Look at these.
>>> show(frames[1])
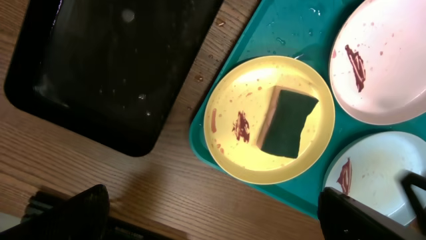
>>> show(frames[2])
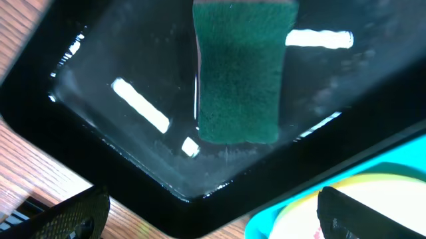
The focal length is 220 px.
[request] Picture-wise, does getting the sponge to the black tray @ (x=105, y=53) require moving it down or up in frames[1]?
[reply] Up.
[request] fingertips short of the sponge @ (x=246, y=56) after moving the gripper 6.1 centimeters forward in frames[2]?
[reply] Yes.
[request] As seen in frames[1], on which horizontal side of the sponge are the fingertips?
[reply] Left.
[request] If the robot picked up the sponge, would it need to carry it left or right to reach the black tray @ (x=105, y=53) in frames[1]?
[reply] Left.
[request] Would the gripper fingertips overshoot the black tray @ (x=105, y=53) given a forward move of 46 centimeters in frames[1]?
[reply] Yes.
